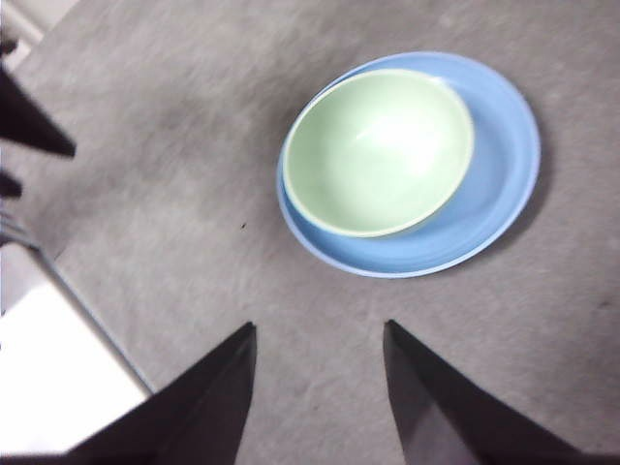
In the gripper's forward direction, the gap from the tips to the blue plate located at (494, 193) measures 8 in.
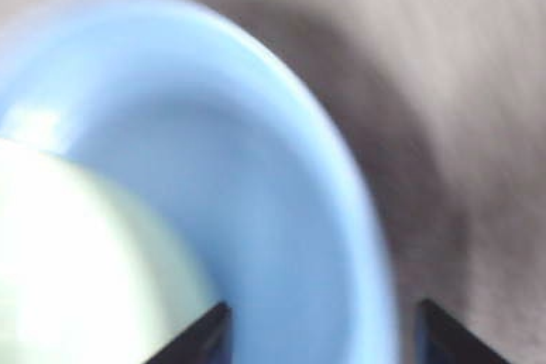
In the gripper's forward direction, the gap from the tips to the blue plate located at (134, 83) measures 5 in.
